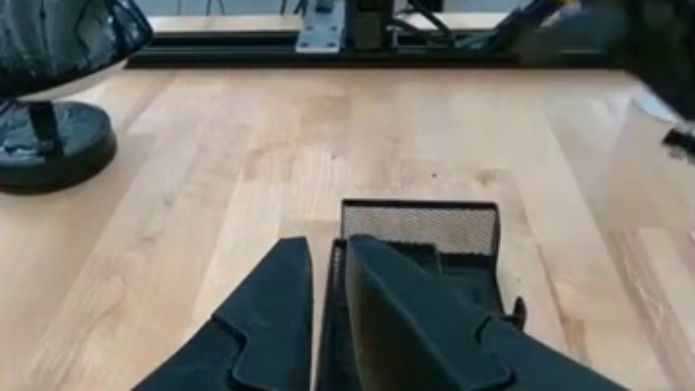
Prompt: I'm wondering how far pixel column 672, row 193 is from the organizer at column 419, row 235. Measure in cm. No need to be exact. Say it as you would aloud.
Response: twenty-two centimetres

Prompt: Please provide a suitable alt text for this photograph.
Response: A dark gripper reaches toward a black mesh item on a light tabletop.

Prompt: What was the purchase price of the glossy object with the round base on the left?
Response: The photo cannot show its price.

Prompt: More than 20 centimetres between the camera and the organizer at column 419, row 235? (Y/N)
Response: Y

Prompt: Distance of pixel column 332, row 70 from the lens (cm)? No need to be exact. Say it as you would aloud.
Response: seventy-three centimetres

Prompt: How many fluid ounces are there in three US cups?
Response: There are 24 US fluid ounces in three US cups.

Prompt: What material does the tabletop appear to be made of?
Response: The tabletop appears to be made of wood.

